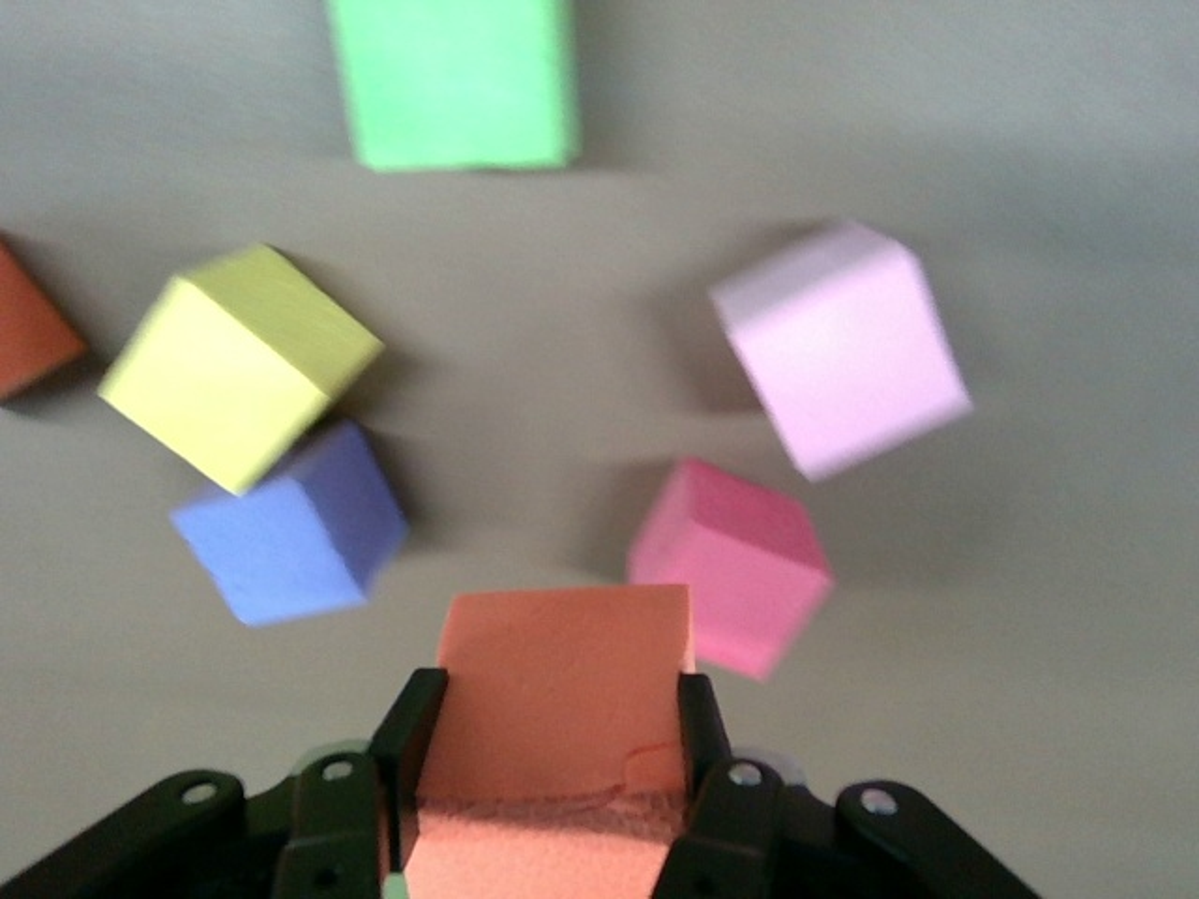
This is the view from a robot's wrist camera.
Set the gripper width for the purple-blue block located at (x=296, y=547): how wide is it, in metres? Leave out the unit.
0.079
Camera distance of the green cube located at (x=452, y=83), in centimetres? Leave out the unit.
21.0
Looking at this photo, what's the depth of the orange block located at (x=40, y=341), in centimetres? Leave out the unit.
30.0
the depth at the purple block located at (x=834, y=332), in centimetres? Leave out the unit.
23.4
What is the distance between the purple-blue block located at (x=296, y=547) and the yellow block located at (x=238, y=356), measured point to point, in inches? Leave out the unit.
3.1
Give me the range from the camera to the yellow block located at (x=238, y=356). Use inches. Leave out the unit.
9.9
